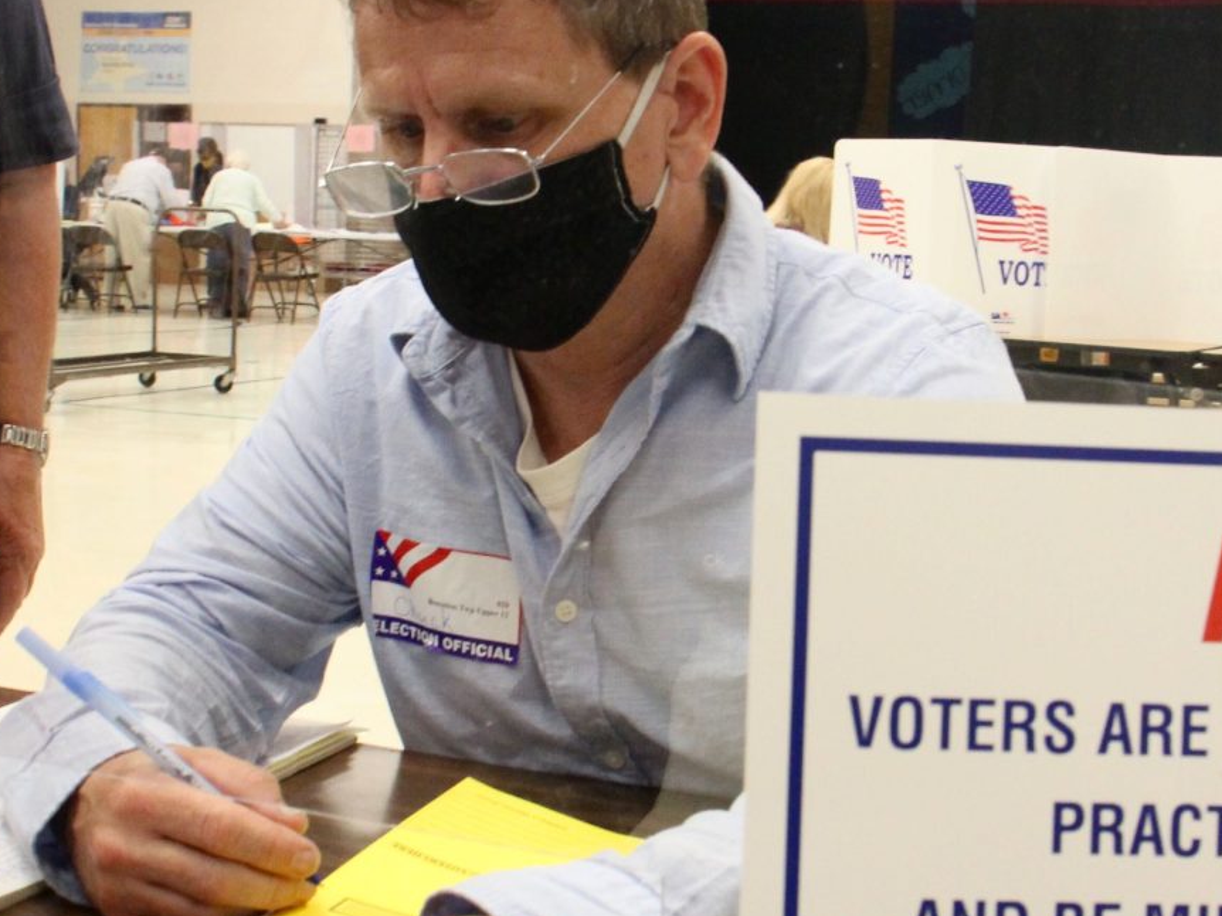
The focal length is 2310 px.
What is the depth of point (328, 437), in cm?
126.3
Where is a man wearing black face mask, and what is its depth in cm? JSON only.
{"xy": [481, 516], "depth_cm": 120.2}
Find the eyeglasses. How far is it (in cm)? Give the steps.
Pixel: (471, 165)
Opposite edges: (340, 206), (652, 99)
Span in pixels = sqrt((652 - 340)**2 + (206 - 99)**2) = 330 px
Physical span ~ 16.3 cm
Depth = focal length * physical span / span in pixels = 2310 * 16.3 / 330 = 114.1 cm
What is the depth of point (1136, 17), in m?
1.35
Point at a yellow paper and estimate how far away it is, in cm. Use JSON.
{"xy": [435, 867], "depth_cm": 97.5}
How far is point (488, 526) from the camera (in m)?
1.20
